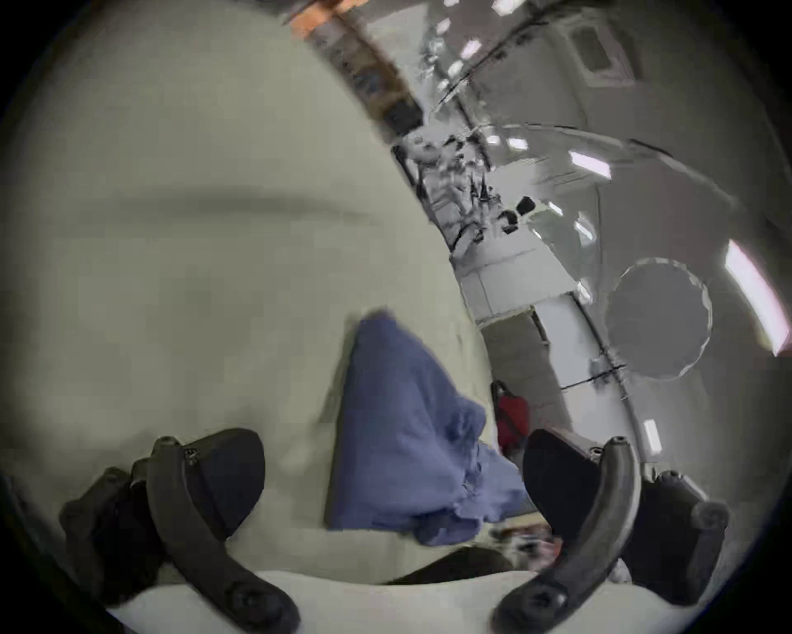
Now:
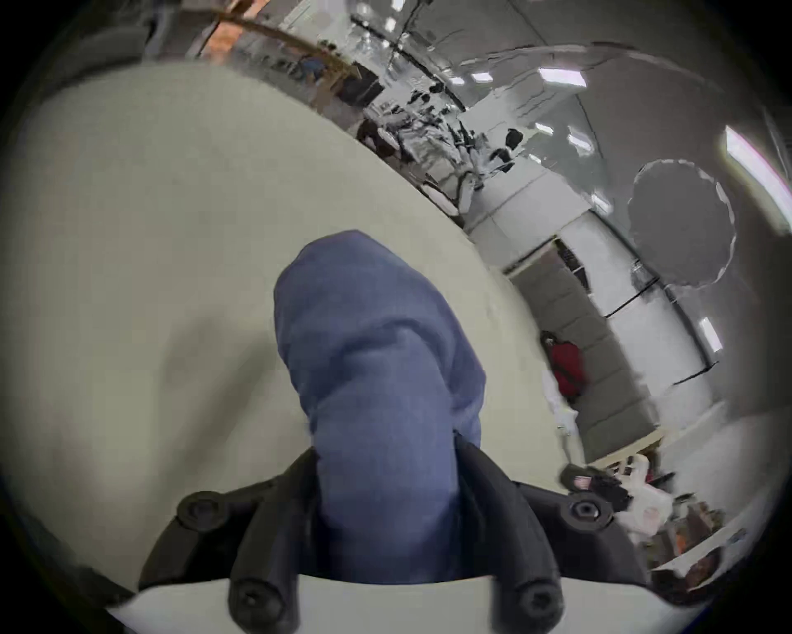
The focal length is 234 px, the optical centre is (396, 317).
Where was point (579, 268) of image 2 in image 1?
[545, 342]
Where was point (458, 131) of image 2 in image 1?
[478, 184]
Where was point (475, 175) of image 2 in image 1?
[479, 227]
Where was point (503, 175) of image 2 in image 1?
[504, 236]
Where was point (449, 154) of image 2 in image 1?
[461, 203]
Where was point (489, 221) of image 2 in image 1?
[474, 274]
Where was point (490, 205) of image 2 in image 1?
[482, 260]
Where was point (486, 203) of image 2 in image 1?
[478, 257]
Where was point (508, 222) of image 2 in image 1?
[492, 280]
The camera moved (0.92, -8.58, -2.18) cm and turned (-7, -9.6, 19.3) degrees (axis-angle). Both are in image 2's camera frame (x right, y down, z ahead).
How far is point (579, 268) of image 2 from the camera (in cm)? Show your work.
In image 1: (545, 342)
Lens distortion: too large to triangulate
Depth by eye ≈ 328.9 cm
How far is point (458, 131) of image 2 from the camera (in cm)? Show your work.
In image 1: (478, 184)
Lens distortion: too large to triangulate
Depth by eye ≈ 198.7 cm
